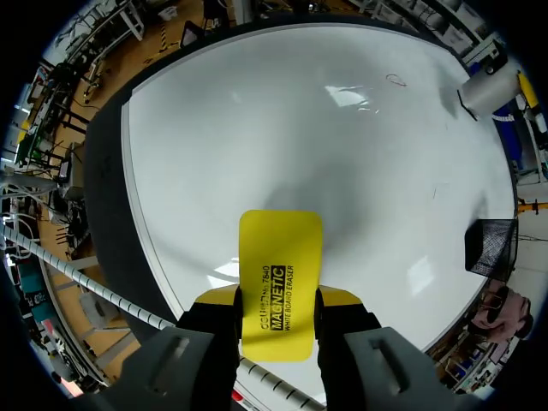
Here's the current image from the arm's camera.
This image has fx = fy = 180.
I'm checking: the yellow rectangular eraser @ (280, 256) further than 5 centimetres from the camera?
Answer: Yes
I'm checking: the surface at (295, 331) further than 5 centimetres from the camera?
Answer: Yes
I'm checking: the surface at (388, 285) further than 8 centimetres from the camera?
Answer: Yes
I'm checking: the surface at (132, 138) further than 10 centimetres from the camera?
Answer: Yes
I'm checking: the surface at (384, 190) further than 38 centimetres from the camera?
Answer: No
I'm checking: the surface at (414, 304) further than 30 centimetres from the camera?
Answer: No
